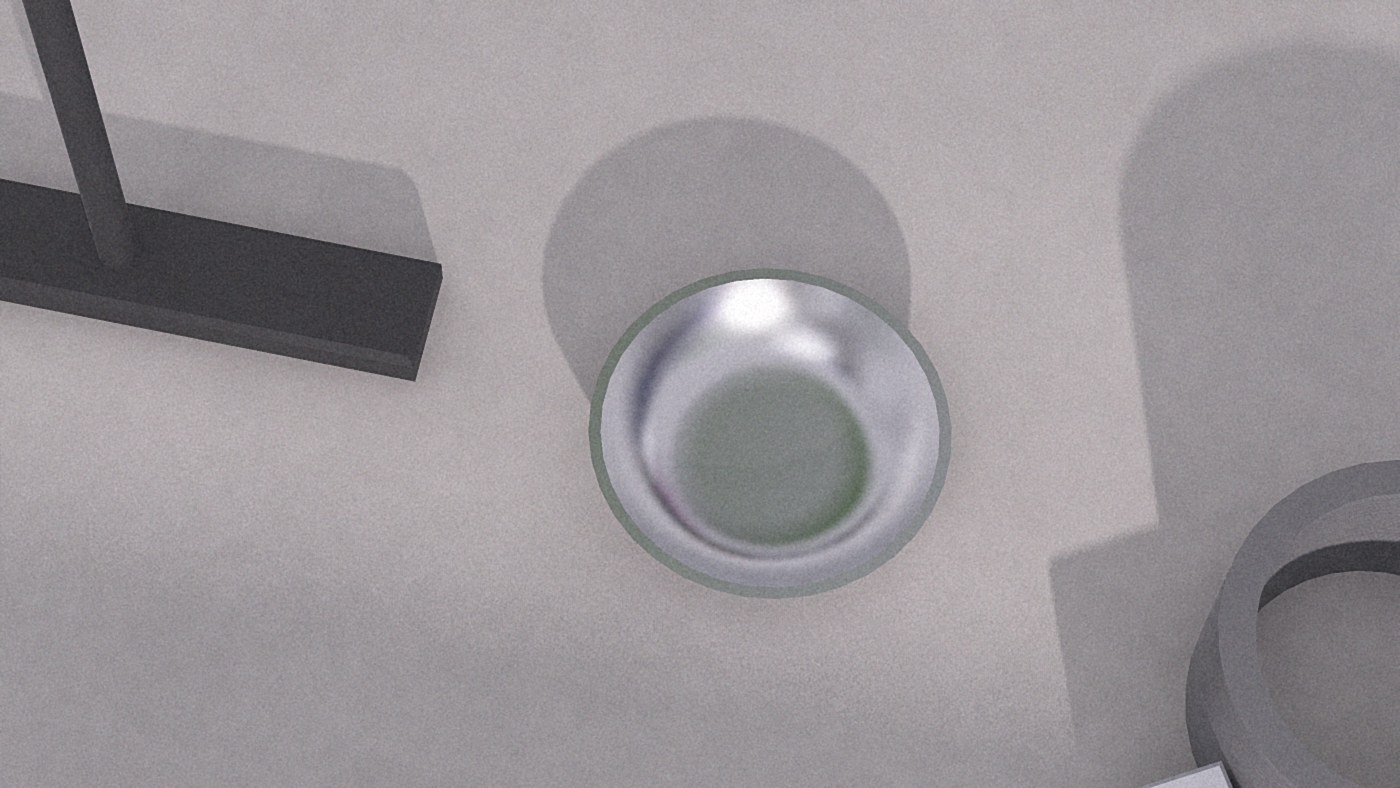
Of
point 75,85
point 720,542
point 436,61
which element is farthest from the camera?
point 436,61

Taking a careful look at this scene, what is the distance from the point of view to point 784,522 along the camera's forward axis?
2.663 feet

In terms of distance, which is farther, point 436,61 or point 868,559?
point 436,61

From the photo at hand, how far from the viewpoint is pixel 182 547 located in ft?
2.654

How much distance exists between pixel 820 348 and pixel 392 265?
0.361 ft

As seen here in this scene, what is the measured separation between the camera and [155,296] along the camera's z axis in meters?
0.825

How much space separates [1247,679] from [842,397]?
13.4 centimetres

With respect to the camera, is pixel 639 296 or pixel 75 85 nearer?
pixel 75 85

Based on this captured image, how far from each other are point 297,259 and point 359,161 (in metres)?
0.040

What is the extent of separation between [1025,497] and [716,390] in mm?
82

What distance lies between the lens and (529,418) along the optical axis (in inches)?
32.53

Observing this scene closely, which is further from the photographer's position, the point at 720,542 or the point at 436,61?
the point at 436,61

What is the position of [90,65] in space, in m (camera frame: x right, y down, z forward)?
(-0.161, -0.087, 0.867)

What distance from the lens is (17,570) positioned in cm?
80.5

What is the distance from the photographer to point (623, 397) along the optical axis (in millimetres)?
815

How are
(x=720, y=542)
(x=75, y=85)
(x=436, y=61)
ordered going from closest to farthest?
(x=75, y=85) < (x=720, y=542) < (x=436, y=61)

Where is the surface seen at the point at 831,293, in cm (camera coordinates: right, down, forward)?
(3.3, -2.5, 82.3)

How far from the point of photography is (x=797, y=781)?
0.787 meters

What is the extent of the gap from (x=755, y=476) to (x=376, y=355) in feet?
0.326

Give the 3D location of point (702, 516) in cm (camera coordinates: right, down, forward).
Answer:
(0.1, 3.0, 81.2)

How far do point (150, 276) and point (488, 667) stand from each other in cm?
13.3

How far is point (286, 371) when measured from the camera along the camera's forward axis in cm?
83.0

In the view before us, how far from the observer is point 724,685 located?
797 mm
